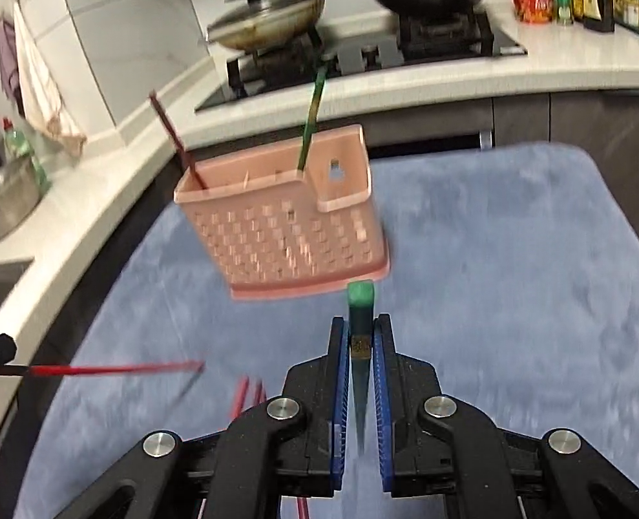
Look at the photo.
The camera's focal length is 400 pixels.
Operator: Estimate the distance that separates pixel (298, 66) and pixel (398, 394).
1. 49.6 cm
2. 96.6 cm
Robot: 2
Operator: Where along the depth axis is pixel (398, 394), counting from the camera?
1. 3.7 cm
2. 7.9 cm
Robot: 2
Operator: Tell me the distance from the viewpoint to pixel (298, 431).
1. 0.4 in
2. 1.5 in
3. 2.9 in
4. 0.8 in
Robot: 3
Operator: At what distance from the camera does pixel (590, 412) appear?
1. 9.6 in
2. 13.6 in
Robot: 1
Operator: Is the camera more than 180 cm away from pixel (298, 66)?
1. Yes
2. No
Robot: 2
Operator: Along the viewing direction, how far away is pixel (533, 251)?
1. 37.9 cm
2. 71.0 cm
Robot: 1
